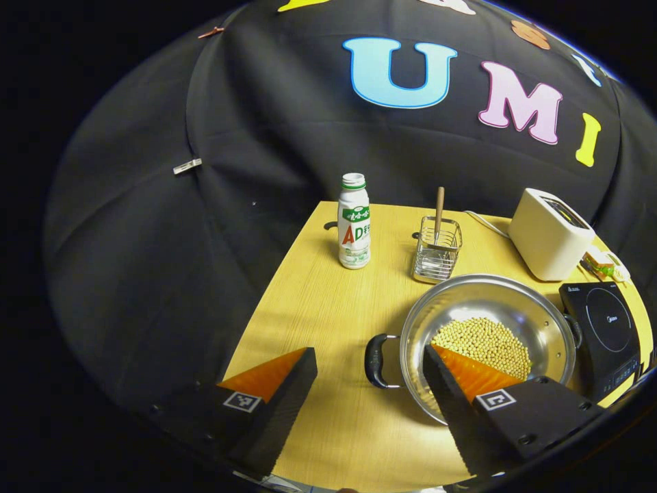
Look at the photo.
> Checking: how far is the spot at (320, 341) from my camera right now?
29.7 cm
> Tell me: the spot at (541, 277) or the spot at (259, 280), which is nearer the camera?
the spot at (541, 277)
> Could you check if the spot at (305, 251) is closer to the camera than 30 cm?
no
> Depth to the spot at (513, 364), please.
19.2 cm
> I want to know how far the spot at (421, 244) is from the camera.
35.1 cm
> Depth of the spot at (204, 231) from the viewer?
64.8 cm
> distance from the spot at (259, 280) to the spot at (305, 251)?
43.6 cm
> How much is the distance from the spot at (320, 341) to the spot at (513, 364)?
30.5 cm
